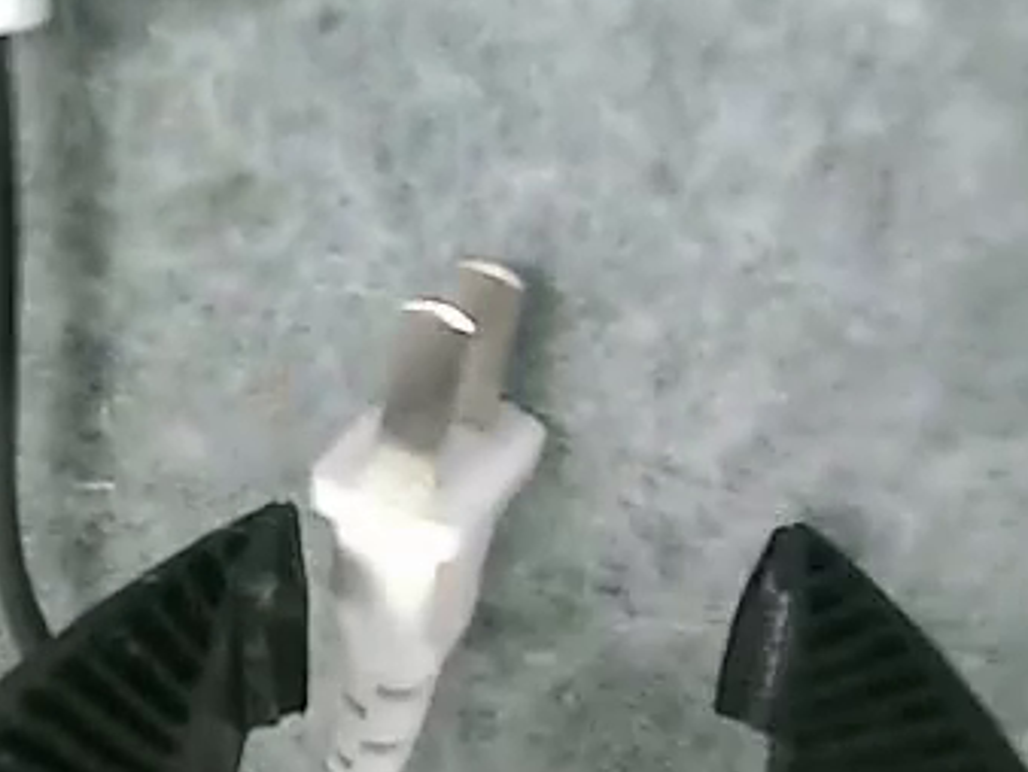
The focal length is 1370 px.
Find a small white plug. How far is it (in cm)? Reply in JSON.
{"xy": [418, 484], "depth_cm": 12.0}
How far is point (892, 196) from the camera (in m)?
0.117
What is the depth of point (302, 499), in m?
0.139
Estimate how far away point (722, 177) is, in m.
0.118
